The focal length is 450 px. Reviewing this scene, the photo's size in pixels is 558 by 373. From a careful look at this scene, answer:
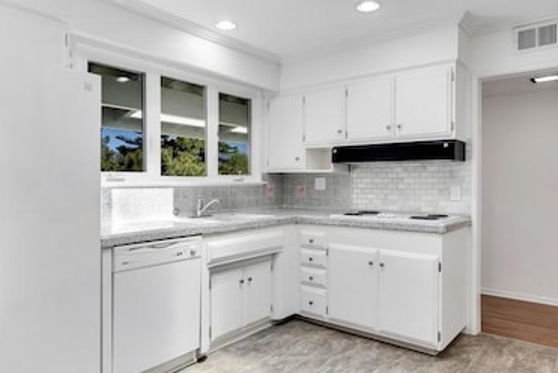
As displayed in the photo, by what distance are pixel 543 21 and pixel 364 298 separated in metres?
2.35

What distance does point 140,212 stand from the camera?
11.2 feet

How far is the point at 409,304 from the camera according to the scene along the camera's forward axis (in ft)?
10.2

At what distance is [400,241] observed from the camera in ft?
10.3

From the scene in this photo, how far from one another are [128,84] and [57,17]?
33.4 inches

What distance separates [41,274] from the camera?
204 centimetres

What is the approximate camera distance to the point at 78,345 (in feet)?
7.18

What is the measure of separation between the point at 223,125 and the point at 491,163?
9.21ft

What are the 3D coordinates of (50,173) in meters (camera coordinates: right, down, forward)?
(-1.04, -0.06, 2.06)

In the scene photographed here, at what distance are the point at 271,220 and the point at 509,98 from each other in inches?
112

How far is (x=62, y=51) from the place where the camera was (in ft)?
8.19

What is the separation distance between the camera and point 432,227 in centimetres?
298

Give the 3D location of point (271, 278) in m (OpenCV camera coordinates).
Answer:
(-0.06, 0.75, 3.63)

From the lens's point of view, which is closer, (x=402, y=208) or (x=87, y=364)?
(x=87, y=364)

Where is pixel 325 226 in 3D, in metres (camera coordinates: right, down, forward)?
(0.38, 0.32, 3.57)

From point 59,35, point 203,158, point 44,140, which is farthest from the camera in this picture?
point 203,158

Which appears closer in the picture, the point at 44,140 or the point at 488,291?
the point at 44,140

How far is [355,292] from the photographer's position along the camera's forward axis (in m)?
3.37

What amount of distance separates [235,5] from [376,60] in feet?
4.12

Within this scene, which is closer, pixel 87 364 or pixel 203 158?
pixel 87 364

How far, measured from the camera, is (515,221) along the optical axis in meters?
4.50

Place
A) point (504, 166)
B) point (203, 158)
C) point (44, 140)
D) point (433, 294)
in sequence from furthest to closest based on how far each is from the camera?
point (504, 166)
point (203, 158)
point (433, 294)
point (44, 140)

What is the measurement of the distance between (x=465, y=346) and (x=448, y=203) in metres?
1.09
